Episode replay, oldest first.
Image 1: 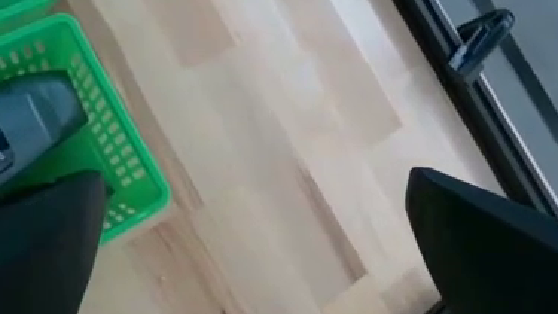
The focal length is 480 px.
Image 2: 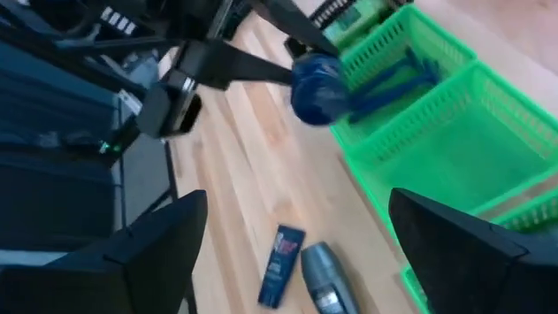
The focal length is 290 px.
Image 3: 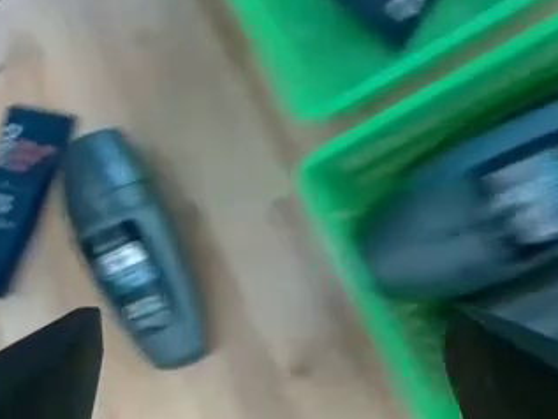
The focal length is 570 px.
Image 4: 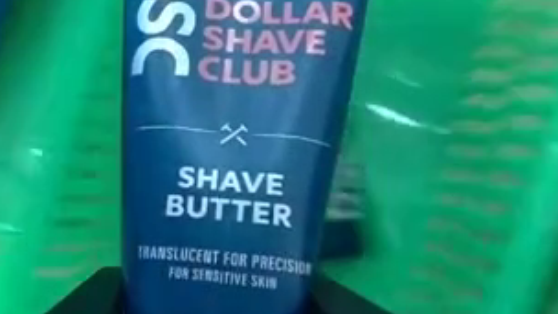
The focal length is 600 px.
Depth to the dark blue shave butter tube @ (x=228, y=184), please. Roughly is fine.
It's about 3 in away.
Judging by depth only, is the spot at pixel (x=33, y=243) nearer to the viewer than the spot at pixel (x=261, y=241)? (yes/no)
No
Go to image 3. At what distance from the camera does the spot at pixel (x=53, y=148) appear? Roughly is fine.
It's roughly 11 in from the lens.
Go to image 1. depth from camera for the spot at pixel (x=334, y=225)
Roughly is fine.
Roughly 13 in from the viewpoint.
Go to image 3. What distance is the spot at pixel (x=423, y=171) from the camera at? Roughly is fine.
About 8 in from the camera.
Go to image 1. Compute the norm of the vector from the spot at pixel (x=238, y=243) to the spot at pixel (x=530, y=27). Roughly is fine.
They're about 71 in apart.
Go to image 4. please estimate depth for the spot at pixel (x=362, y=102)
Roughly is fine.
Looks like 8 in.
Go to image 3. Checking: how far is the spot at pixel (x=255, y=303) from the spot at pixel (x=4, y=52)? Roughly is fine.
Approximately 8 in.
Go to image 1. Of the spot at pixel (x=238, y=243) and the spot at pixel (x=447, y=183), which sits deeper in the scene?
The spot at pixel (x=238, y=243), it's more distant.
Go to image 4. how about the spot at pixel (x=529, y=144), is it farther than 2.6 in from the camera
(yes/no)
Yes
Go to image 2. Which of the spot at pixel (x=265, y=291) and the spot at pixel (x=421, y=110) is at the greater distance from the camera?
That's the spot at pixel (x=265, y=291).
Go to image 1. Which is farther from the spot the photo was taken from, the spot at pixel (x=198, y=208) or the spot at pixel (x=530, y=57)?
It would be the spot at pixel (x=530, y=57).
